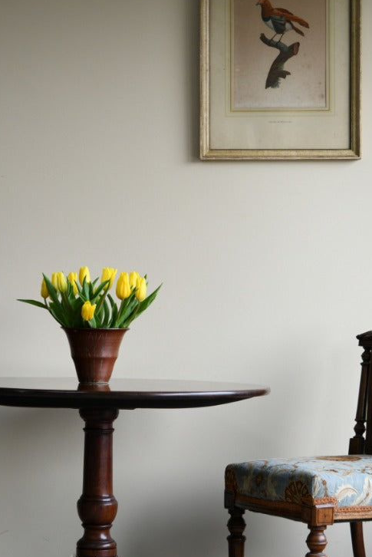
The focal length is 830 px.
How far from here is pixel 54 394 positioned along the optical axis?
6.57ft

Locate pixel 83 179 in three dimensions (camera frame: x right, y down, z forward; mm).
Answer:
(-363, -348, 2949)

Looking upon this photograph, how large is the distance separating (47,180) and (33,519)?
1.18 metres

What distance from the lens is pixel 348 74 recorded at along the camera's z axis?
2984mm

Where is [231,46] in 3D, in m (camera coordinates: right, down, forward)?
(0.16, -0.82, 2.98)

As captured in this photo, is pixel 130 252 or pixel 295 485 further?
pixel 130 252

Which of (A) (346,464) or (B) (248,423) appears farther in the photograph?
(B) (248,423)

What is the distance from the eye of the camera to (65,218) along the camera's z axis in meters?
2.93

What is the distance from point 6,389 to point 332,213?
1.43 m

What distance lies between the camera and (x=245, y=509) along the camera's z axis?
250 centimetres

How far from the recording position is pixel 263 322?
9.65 feet

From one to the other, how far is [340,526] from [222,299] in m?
0.88

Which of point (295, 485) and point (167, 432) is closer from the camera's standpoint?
point (295, 485)

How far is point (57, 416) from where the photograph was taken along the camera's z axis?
114 inches

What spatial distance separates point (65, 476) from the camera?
113 inches

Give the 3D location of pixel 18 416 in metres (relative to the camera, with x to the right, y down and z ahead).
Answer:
(-0.58, 0.48, 2.89)

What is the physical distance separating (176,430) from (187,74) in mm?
1257

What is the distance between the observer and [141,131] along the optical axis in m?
2.97

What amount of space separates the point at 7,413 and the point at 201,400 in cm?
105

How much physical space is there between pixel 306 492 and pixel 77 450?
0.94 metres

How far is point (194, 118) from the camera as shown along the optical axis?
298 cm
